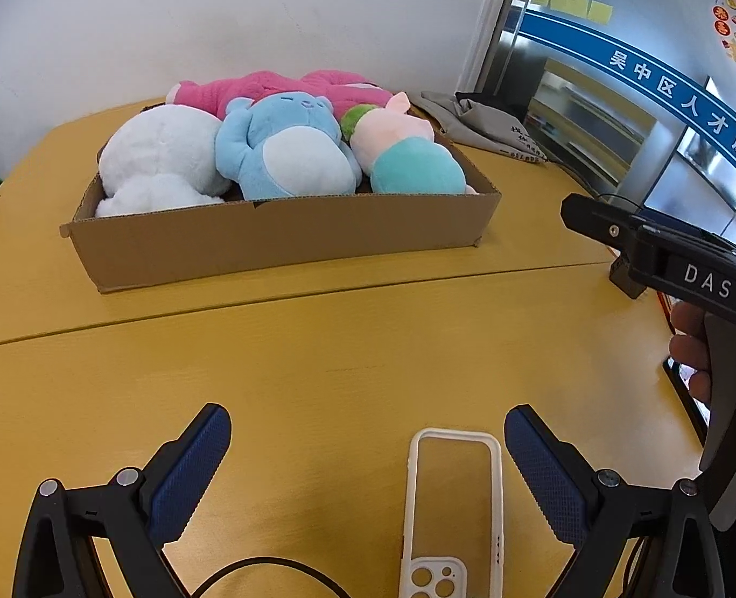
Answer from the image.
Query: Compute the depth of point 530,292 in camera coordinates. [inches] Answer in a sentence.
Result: The z-distance from the camera to point 530,292 is 14.7 in.
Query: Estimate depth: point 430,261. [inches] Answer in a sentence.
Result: From the lens, point 430,261 is about 14.6 in away.
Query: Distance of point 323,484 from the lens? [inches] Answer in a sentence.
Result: Point 323,484 has a depth from the camera of 7.9 in.
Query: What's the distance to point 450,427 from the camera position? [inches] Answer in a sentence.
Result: The distance from the camera to point 450,427 is 9.7 in.
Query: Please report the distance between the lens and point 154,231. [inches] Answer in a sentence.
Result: Point 154,231 is at a depth of 8.9 in.
